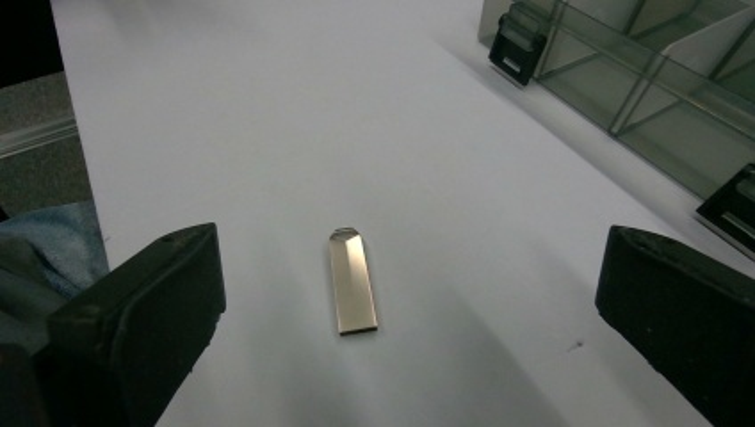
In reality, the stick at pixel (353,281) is 0.5 in wide.
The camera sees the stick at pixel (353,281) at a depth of 5.2 in.
